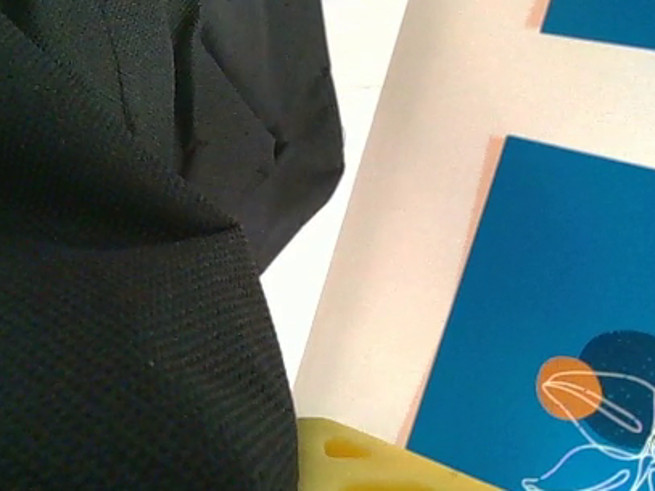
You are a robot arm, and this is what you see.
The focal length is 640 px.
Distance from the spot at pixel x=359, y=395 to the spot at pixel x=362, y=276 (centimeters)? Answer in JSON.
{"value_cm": 13.6}

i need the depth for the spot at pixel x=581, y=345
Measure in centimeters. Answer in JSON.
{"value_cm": 64.3}

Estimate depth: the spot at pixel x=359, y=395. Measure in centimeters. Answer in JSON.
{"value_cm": 73.7}

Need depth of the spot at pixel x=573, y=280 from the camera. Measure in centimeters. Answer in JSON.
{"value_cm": 64.8}

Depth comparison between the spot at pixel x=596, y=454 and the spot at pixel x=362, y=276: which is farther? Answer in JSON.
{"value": "spot at pixel x=362, y=276"}

